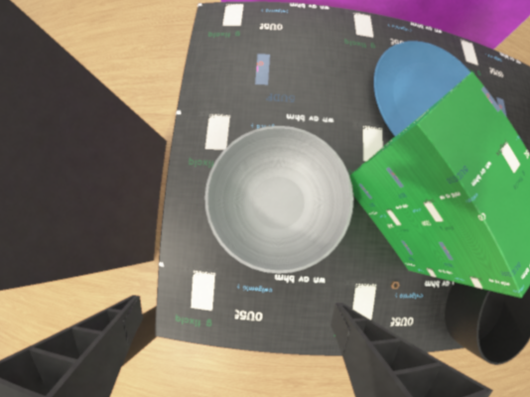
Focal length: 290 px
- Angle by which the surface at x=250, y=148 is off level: 61 degrees
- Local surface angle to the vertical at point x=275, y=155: 47 degrees
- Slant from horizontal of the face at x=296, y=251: 50 degrees
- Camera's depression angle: 83 degrees
